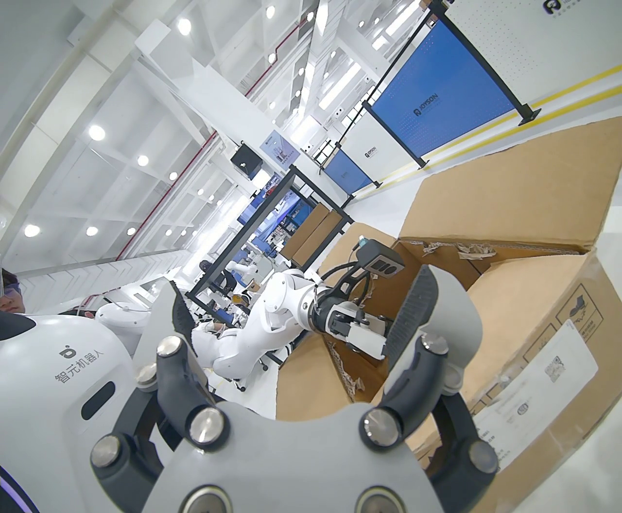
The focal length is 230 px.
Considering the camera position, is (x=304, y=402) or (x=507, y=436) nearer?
(x=507, y=436)

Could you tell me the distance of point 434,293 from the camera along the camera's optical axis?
0.085 m

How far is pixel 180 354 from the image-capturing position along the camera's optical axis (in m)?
0.075

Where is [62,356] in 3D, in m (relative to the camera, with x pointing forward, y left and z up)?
(0.294, 0.330, -0.135)

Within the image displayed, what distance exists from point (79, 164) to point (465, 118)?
522.6 centimetres

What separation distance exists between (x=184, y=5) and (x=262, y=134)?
2122mm

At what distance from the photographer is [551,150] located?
22.5cm

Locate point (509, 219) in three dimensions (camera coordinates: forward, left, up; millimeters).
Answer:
(244, -217, 38)

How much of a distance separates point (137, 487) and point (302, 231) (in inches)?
40.88

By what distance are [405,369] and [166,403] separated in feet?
0.229

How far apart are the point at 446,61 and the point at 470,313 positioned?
2.687m

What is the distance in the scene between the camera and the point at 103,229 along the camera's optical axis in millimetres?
4354

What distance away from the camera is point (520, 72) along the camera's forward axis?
1.572 m

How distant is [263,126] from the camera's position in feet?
11.565

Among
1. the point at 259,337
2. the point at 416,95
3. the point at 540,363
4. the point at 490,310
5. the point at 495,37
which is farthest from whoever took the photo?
the point at 416,95

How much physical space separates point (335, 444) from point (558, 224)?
0.265 meters

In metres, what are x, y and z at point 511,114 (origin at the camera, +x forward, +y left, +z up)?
(1.912, -1.782, 1.235)

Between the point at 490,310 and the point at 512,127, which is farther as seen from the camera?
the point at 512,127

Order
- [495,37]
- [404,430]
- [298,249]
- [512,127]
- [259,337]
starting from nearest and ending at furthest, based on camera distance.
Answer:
[404,430], [259,337], [298,249], [495,37], [512,127]

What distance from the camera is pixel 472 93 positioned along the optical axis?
6.453ft

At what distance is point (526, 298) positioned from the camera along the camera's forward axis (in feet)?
0.628

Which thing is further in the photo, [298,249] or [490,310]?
[298,249]

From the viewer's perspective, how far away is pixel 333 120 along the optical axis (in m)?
5.305
